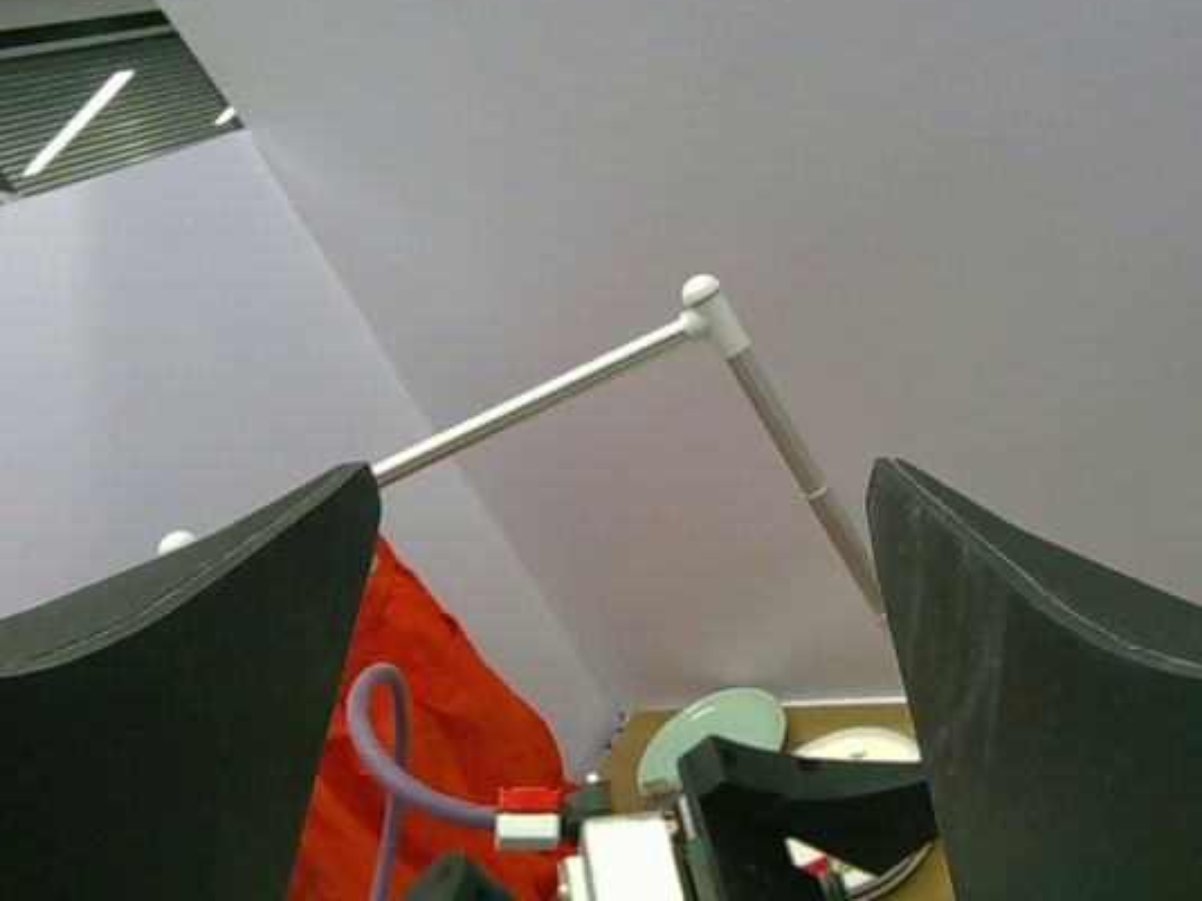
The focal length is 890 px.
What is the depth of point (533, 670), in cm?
118.3
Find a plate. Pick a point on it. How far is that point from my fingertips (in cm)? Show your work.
Where the fingertips would meet: at (616, 483), depth ≈ 14.9 cm
Plate: at (744, 715), depth ≈ 108.4 cm
Forward = object depth − fingertip depth = 108.4 − 14.9 = 93.5 cm
Right of the fingertips ≈ 11.9 cm
Down from the fingertips ≈ 41.0 cm
Straight-line distance = √(forward² + right² + down²) = √(93.5² + 11.9² + 41.0²) = 102.8 cm
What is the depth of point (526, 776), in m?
0.945
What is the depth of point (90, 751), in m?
0.075
